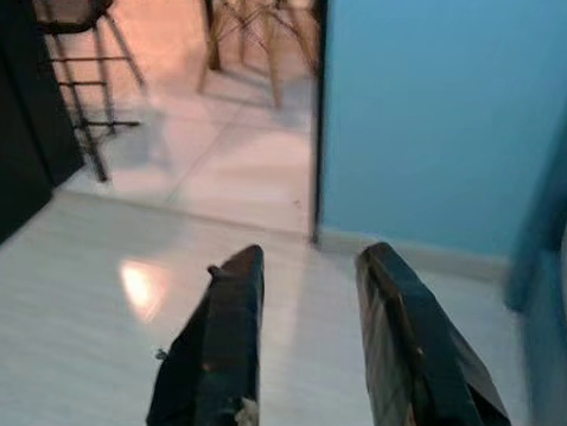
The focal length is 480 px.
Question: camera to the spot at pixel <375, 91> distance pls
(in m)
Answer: 0.899

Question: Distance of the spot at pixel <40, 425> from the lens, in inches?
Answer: 33.3

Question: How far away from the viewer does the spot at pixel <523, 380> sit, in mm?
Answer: 892

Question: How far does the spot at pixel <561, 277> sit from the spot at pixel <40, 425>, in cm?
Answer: 93.0

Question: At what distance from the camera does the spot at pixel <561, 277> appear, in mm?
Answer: 795

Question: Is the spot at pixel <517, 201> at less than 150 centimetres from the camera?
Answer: Yes

